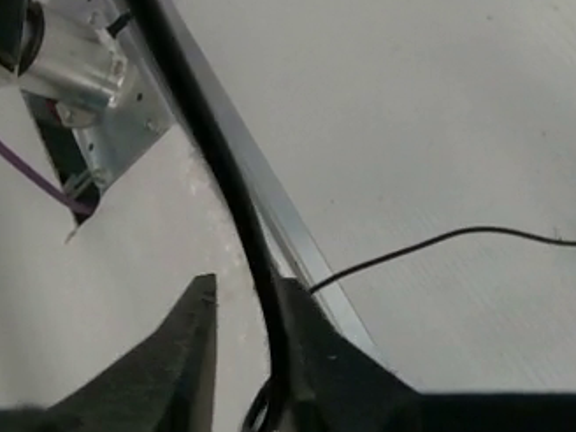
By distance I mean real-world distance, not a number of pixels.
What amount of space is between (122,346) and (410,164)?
24.6 cm

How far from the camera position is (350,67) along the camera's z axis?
0.435m

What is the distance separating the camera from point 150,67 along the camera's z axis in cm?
51.8

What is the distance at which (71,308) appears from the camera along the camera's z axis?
532 millimetres

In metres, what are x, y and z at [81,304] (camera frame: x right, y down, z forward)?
(-0.159, 0.068, 0.527)

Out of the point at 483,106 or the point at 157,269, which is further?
the point at 157,269

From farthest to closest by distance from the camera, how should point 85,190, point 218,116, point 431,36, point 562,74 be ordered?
1. point 85,190
2. point 218,116
3. point 431,36
4. point 562,74

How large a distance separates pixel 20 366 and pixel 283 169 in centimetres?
28.2

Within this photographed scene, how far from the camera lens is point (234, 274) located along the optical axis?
455 mm

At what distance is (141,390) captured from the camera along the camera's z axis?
0.285 feet

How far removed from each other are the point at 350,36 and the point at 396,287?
0.162 meters

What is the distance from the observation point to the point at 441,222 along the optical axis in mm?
391

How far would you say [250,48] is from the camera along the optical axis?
48.1 centimetres

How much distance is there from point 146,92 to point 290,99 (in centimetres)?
12.5

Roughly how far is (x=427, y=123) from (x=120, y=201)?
9.53 inches

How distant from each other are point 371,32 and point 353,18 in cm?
1.8

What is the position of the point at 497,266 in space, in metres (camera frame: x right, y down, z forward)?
(0.110, 0.026, 0.371)

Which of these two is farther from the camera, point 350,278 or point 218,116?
point 218,116

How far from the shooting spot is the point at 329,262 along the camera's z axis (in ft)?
1.394

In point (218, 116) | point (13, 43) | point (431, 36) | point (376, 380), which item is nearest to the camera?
point (376, 380)

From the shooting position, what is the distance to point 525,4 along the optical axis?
38.3cm

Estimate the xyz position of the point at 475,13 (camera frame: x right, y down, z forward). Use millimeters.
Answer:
(107, -117, 397)

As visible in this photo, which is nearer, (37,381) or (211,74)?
(211,74)
